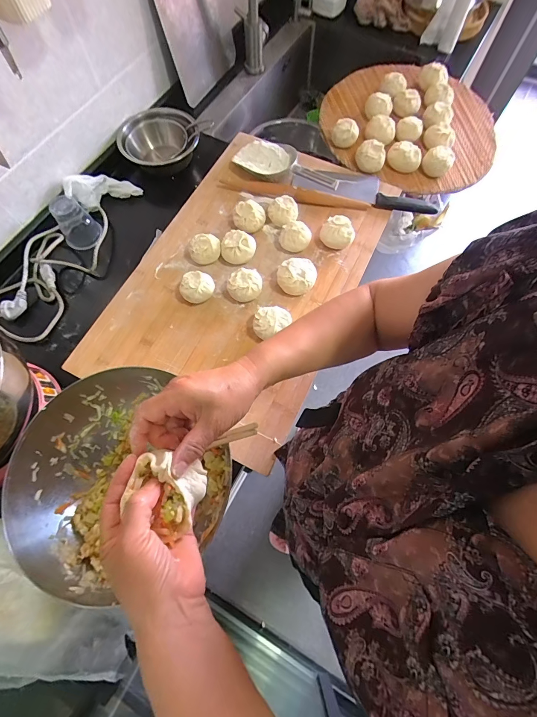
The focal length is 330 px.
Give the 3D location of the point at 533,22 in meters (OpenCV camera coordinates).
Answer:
(0.967, -1.224, 1.197)

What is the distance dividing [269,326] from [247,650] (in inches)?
40.33

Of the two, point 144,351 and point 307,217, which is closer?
point 144,351

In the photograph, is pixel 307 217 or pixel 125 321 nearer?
pixel 125 321

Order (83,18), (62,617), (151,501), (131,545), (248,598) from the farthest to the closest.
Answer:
(248,598) → (83,18) → (62,617) → (151,501) → (131,545)

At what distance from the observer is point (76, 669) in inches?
12.70

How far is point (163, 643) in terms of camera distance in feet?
0.709

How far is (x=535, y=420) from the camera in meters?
0.164

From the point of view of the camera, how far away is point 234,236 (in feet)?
1.992

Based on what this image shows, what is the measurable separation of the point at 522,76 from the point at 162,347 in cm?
195.9

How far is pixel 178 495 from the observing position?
279mm

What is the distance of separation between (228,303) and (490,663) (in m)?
0.548

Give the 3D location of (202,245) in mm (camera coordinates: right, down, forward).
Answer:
(-121, -207, 601)

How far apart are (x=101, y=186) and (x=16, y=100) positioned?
179mm

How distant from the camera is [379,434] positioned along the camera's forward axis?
10.73 inches

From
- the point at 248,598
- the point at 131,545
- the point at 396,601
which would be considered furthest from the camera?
the point at 248,598

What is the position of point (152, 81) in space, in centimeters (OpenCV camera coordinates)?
(-25.7, -61.2, 72.7)

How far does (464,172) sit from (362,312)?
0.595 meters

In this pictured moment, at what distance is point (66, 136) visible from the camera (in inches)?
24.53

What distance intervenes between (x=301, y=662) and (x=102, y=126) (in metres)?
1.481

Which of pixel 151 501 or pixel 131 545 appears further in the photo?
pixel 151 501

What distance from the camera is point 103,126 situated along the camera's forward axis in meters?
0.673

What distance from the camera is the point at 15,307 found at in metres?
0.596
